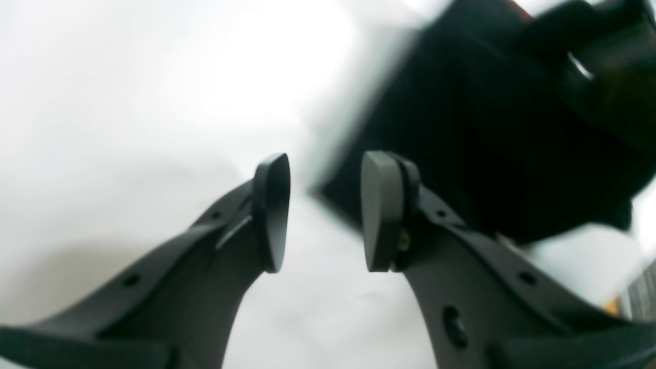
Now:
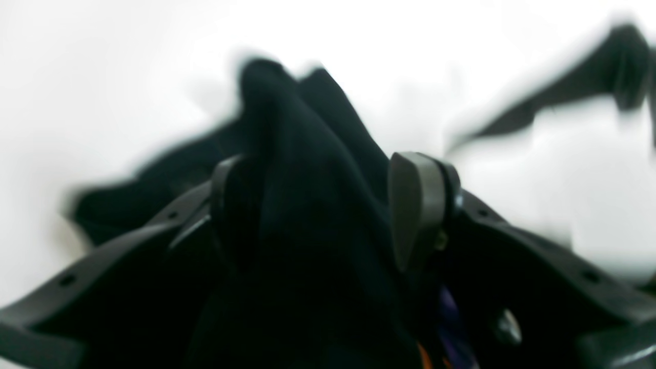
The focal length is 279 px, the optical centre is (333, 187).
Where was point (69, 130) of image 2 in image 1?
[53, 48]
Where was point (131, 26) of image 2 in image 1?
out of view
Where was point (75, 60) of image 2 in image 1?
out of view
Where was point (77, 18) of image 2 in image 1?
out of view
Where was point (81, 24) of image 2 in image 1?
out of view
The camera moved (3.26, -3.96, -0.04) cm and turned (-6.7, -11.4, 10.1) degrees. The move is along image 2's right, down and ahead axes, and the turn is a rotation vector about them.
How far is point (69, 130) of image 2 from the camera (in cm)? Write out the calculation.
Same point in image 1: (53, 48)
Lens distortion: too large to triangulate
Estimated depth ≈ 19.5 cm
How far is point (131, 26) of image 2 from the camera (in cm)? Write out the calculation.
Same point in image 1: out of view, so can't triangulate
Estimated depth ≈ 19.8 cm
